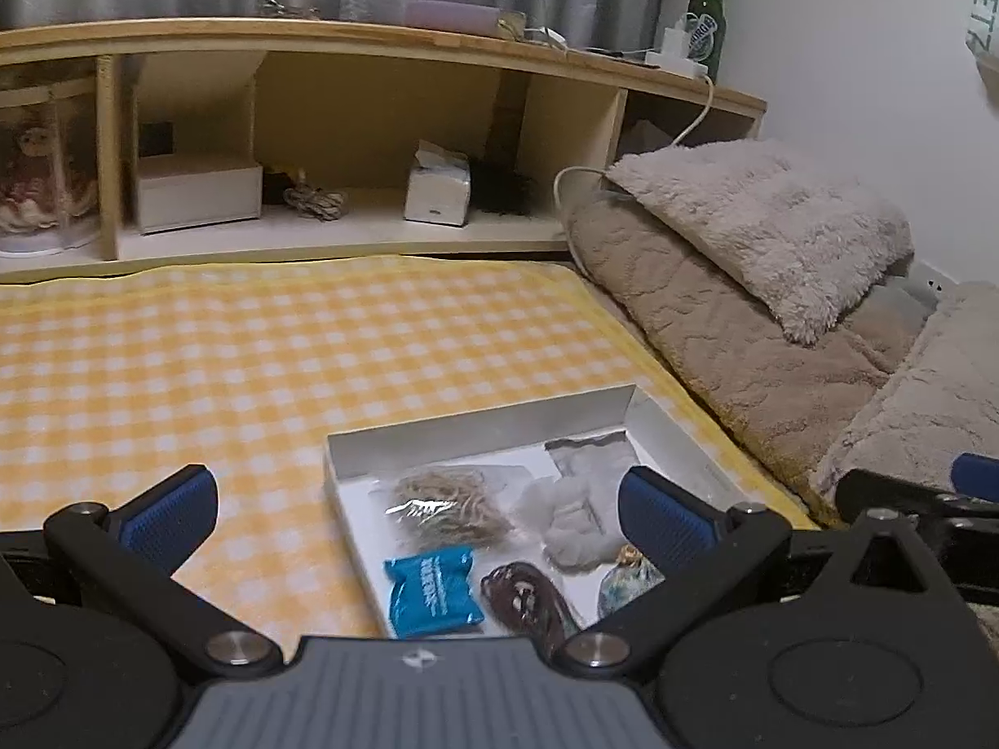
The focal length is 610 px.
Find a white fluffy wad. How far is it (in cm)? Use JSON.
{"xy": [571, 521], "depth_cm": 43.2}
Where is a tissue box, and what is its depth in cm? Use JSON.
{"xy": [436, 190], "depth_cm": 86.3}
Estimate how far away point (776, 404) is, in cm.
55.8
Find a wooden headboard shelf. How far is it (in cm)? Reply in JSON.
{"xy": [273, 222], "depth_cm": 82.1}
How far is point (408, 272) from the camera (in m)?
0.783
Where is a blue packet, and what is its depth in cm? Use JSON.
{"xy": [432, 583], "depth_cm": 38.7}
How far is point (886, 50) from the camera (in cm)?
66.9
